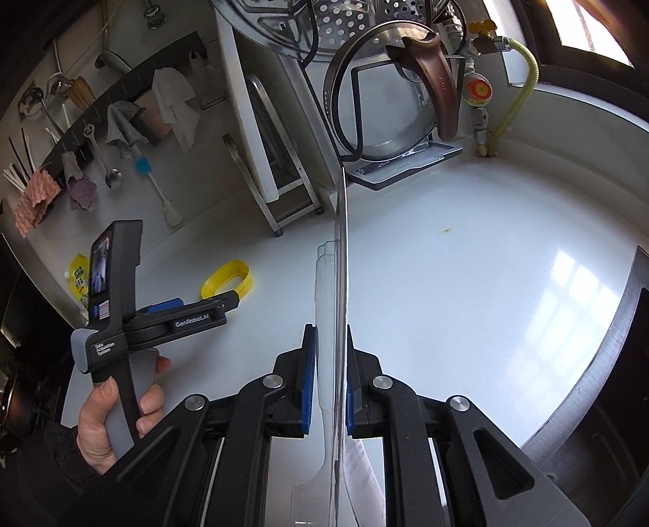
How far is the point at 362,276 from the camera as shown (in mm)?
244

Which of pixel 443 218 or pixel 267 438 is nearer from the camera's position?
pixel 267 438

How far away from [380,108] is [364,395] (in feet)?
1.020

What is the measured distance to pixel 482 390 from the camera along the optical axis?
12.7 cm

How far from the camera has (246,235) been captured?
0.415 m

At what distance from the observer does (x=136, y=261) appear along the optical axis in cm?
15.0

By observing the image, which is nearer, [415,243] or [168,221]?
[415,243]

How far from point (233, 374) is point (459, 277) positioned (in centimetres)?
22.4

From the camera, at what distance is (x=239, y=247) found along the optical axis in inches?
15.44

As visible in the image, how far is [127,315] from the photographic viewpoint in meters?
0.137

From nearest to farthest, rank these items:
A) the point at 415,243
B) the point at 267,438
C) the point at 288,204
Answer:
the point at 267,438
the point at 415,243
the point at 288,204

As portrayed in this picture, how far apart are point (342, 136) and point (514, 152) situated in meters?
0.305

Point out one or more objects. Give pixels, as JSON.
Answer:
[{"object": "clear plastic package", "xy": [340, 292]}]

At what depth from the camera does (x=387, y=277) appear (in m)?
0.232

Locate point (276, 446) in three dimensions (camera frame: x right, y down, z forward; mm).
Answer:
(-36, 124, 148)

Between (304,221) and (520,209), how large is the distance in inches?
11.95

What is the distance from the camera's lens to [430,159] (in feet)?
0.859

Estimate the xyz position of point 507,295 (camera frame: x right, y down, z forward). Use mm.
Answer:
(150, 16, 166)
